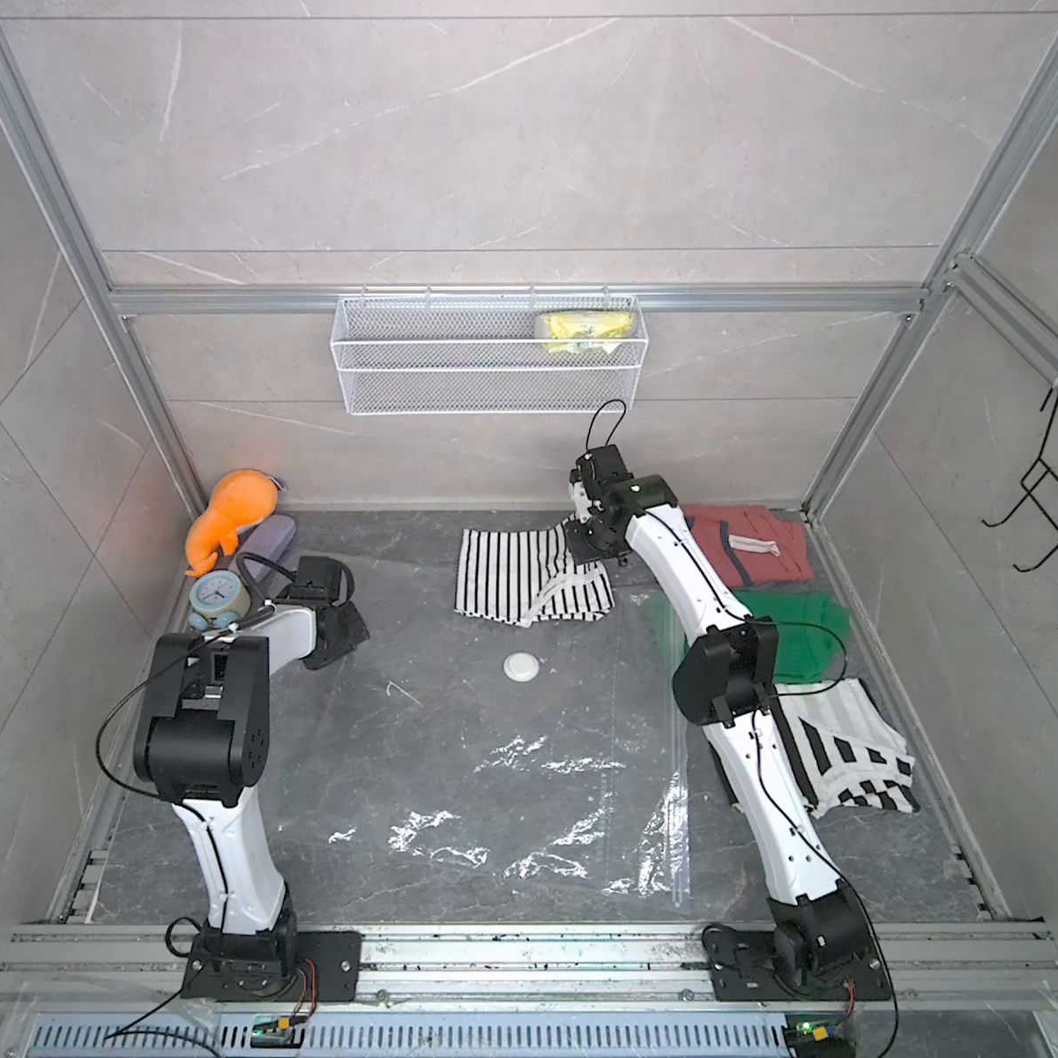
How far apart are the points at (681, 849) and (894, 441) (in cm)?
75.9
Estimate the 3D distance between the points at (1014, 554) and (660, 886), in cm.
62.2
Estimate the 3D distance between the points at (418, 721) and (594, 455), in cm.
46.0
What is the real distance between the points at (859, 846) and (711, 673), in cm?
38.2
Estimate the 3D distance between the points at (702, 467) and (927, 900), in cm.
73.4
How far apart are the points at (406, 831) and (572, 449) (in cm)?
69.8
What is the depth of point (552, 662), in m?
1.02
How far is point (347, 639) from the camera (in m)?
0.94
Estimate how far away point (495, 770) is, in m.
0.90
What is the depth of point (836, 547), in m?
1.24
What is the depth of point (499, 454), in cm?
118.1
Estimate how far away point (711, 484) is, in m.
1.24
